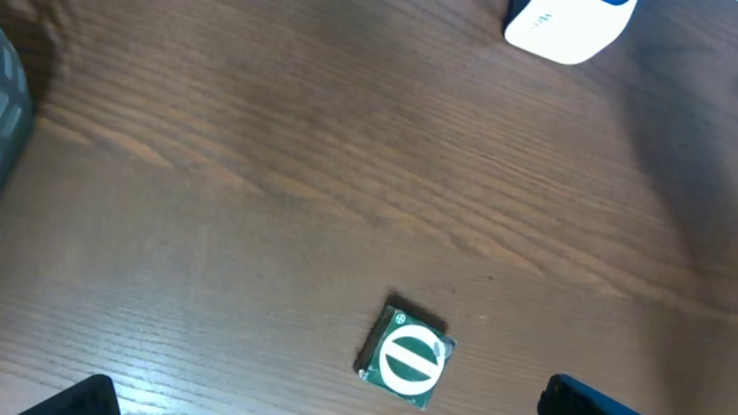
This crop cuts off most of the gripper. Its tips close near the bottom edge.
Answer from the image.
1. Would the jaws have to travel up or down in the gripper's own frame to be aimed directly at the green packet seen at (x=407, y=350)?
In the gripper's frame, pointing straight at the green packet seen at (x=407, y=350) requires the gripper to move down.
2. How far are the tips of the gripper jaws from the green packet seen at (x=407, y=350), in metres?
The separation between the fingertips and the green packet seen at (x=407, y=350) measures 0.273 m.
